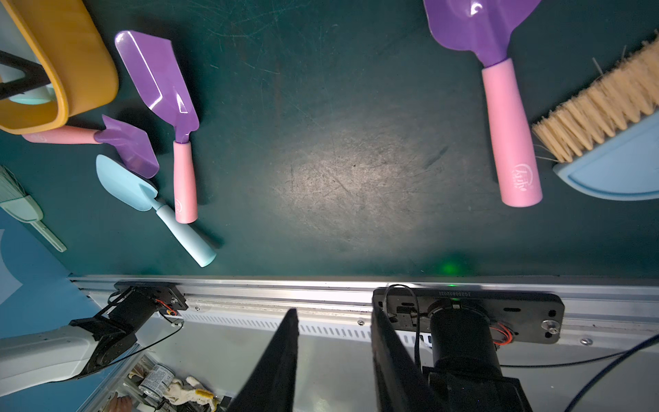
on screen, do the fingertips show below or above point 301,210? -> below
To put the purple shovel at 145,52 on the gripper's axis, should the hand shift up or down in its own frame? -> up
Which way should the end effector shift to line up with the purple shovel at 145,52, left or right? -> left
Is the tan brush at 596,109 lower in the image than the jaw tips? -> no
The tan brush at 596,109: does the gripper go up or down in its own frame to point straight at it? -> up
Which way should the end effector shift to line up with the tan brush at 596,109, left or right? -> right
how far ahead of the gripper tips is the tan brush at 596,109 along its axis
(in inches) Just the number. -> 4.1
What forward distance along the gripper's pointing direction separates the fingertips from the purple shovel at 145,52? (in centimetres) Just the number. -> 18.8
